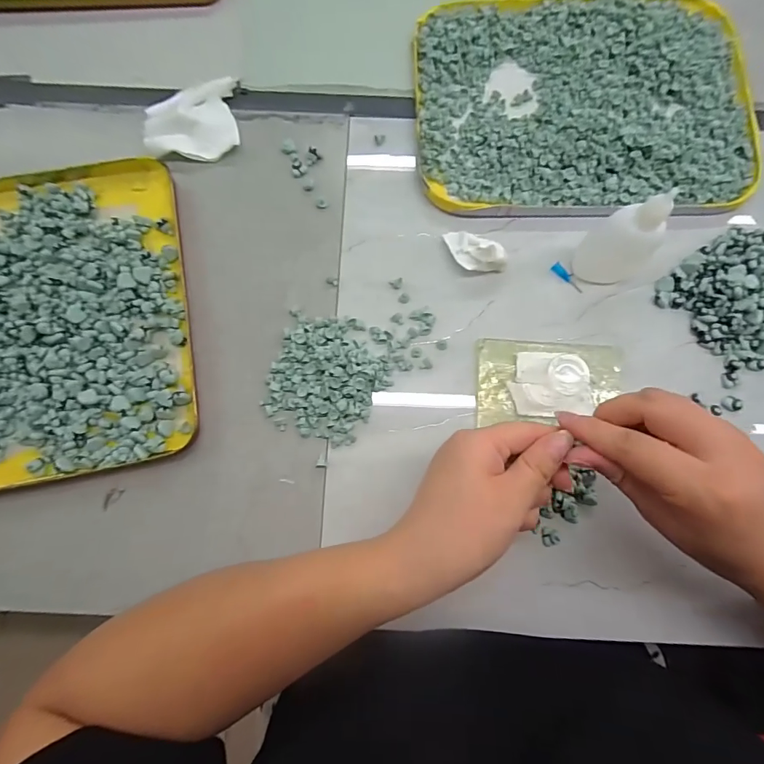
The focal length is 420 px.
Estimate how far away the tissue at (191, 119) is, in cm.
35.1
